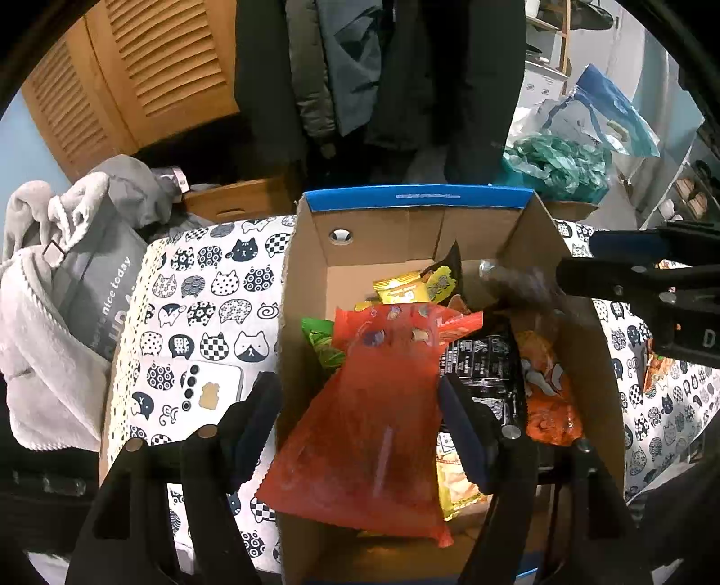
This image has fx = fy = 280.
Q: What's the camera's distance to the brown cardboard box at 405,234 (centimeters)?
A: 27.5 centimetres.
Q: Straight-line distance, the red-orange plastic packet at 369,432 to the brown cardboard box at 405,234 (centimeters)?
A: 21.3 centimetres.
Q: How far is the red-orange plastic packet at 369,432 from me, looking through this camera (centimeters)?
A: 10.9 centimetres.
Q: How far into the scene is point 483,249, counting from the camera (centimeters)?
A: 29.4 centimetres.
Q: How big is the depth gap between point 472,229 and point 405,368 (centimeters)?
A: 13.9 centimetres.
